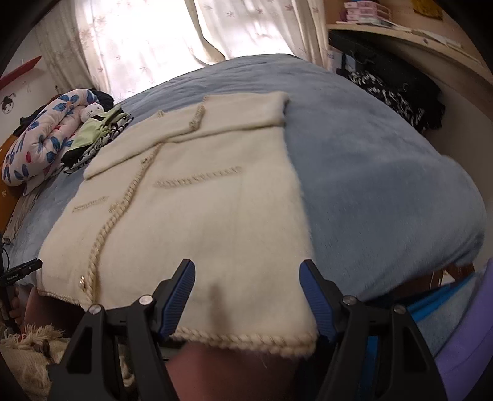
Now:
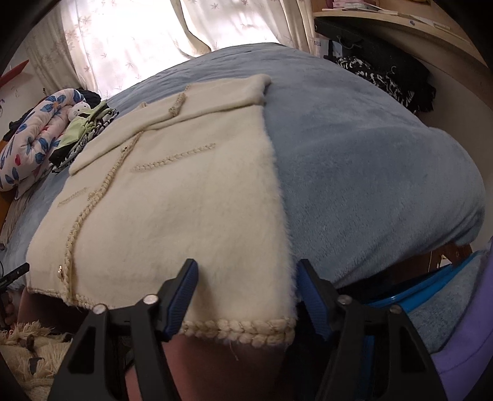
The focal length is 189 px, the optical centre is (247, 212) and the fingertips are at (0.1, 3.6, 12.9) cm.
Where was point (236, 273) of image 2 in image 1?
[269, 296]
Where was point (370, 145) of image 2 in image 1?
[386, 182]
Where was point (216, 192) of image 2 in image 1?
[250, 222]
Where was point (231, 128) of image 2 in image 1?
[254, 151]
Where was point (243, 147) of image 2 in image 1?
[270, 175]
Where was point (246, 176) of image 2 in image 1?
[278, 209]
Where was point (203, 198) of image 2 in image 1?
[237, 227]
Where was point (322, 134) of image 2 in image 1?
[341, 165]
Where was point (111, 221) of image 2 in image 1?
[139, 238]
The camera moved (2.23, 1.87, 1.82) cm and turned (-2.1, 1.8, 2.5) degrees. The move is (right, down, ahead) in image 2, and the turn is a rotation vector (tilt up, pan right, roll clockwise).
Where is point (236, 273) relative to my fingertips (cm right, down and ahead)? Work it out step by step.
Same point in image 1: (269, 296)
Lens distortion: too large to triangulate
Estimated depth: about 11.3 cm
Right of the camera: about -0.6 cm
Down from the camera: about 3.8 cm
Offset = (right, down, depth) - fingertips = (-0.6, 3.8, 11.3) - (0.1, 3.6, 12.9) = (-0.7, 0.2, -1.6) cm
Between the fingers? yes
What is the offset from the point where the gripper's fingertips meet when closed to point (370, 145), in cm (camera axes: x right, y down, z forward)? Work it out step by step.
Same point in image 1: (386, 182)
Lens distortion: too large to triangulate
Estimated depth: about 14.7 cm
Right of the camera: about 12.0 cm
Down from the camera: about -6.5 cm
Offset = (right, down, depth) - fingertips = (12.0, -6.5, 14.7) - (0.1, 3.6, 12.9) = (11.9, -10.1, 1.8) cm
Between the fingers? no
